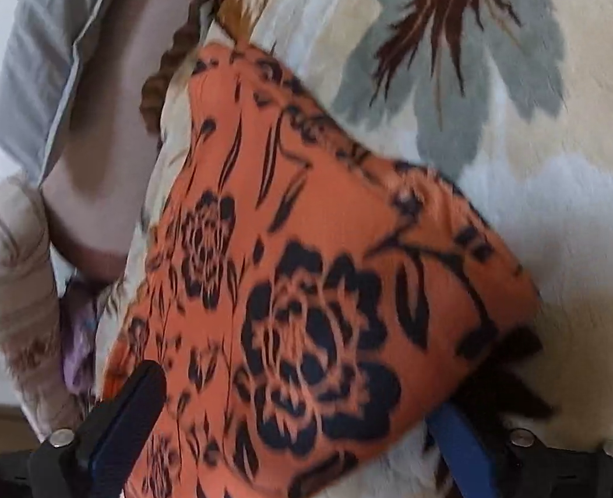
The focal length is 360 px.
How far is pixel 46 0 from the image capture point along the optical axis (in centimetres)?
24.5

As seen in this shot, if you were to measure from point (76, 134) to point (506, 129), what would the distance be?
510mm

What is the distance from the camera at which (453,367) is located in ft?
0.275

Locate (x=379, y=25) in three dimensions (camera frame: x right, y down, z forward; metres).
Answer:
(0.037, -0.108, 0.146)

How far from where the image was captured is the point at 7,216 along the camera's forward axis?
39.8 centimetres

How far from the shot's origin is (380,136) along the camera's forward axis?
14.2 centimetres

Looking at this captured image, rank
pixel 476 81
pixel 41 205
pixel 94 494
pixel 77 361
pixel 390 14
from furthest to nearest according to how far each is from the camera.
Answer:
pixel 77 361 → pixel 41 205 → pixel 390 14 → pixel 476 81 → pixel 94 494

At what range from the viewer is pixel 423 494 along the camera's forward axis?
0.317 ft

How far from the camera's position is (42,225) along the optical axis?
1.460 ft

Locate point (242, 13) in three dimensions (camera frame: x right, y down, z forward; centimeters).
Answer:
(-5.9, -23.0, 29.0)

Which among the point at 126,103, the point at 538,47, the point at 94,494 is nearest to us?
the point at 94,494

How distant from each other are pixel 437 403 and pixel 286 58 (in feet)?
0.703

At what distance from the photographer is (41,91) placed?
0.308 m

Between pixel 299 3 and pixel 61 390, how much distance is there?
0.745 meters

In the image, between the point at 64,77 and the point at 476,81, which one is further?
the point at 64,77

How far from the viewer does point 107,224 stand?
0.491 meters

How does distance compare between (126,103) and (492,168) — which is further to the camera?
(126,103)

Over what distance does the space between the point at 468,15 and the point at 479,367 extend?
12.8 cm

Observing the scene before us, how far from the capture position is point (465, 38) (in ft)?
0.360

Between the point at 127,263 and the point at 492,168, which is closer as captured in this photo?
the point at 492,168

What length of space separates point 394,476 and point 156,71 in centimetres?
45.3

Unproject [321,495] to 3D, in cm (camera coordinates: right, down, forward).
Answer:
(0.8, 11.1, 13.3)

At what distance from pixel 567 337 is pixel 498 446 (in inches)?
1.36
